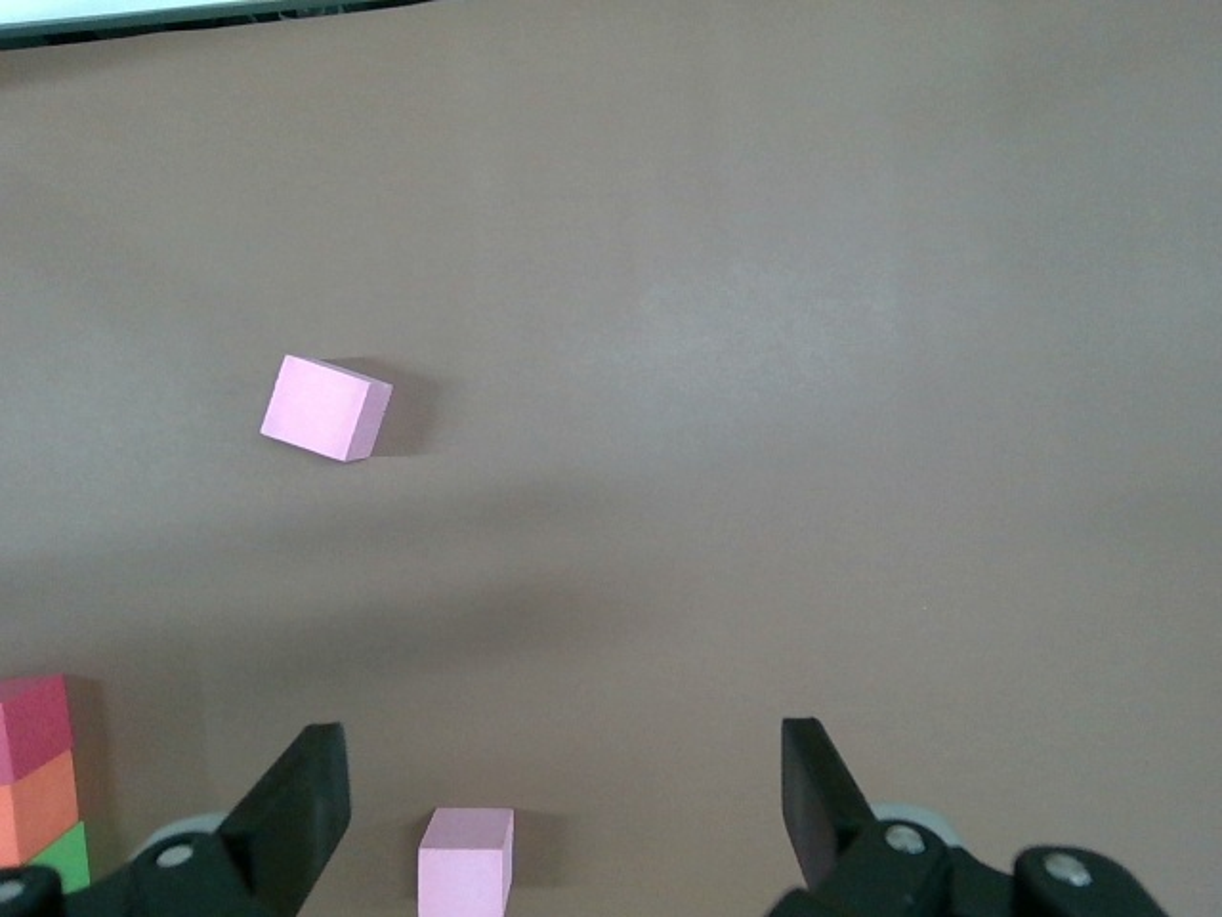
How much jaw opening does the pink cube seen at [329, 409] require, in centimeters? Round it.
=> 7
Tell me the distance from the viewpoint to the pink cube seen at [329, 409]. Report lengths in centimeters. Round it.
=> 52
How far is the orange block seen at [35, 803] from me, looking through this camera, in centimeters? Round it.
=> 55
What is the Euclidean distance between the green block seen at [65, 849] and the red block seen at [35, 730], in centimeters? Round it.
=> 10
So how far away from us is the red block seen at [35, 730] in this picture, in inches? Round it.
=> 22
